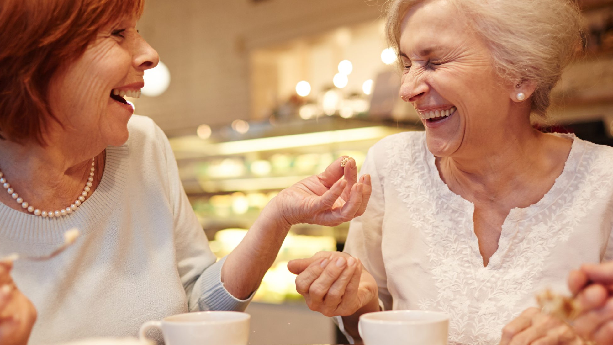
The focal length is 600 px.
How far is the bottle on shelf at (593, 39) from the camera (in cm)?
527.3
